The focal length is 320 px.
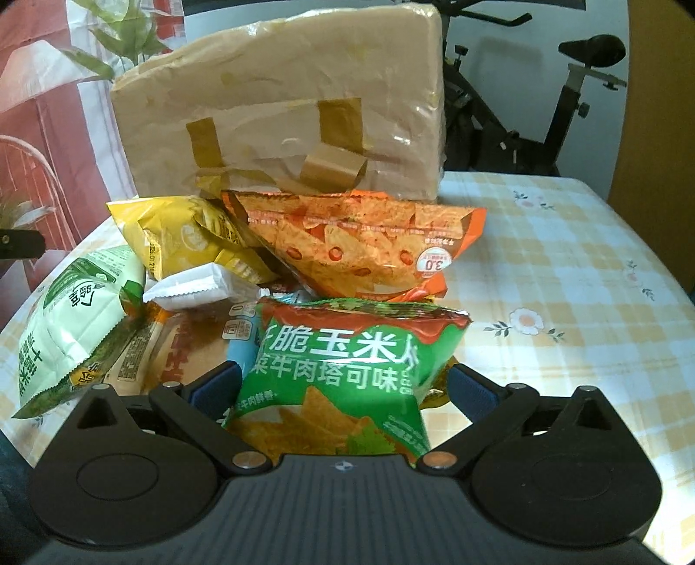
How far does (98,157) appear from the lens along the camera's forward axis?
1.609 feet

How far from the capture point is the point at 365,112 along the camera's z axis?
177 millimetres

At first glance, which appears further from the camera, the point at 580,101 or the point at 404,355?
the point at 580,101

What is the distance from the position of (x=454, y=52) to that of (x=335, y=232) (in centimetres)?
129.2

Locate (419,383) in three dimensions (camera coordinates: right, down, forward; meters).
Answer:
(0.025, 0.033, 0.106)

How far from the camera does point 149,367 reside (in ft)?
0.63

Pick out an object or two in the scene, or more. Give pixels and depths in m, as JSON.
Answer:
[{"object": "green corn-chip bag", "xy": [348, 370], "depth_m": 0.104}, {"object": "pale green packet", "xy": [74, 322], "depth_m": 0.150}, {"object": "cardboard box", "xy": [282, 104], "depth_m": 0.184}, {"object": "orange chip bag", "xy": [365, 248], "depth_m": 0.161}, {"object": "yellow snack bag", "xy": [187, 235], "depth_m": 0.199}, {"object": "counter", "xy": [565, 278], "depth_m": 0.256}]

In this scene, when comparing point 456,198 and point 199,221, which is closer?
point 199,221

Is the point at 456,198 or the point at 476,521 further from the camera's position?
the point at 456,198

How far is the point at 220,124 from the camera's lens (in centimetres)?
20.4

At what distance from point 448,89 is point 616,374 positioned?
1225mm

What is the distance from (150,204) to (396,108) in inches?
7.46

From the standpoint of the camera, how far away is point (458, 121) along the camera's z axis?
111.3 centimetres

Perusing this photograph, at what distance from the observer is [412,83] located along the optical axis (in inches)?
6.24

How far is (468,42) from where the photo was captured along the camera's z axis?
1.08 meters

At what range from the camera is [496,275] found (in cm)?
27.1

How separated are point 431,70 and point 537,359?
0.665 feet

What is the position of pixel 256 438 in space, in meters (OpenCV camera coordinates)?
(-0.029, 0.049, 0.093)
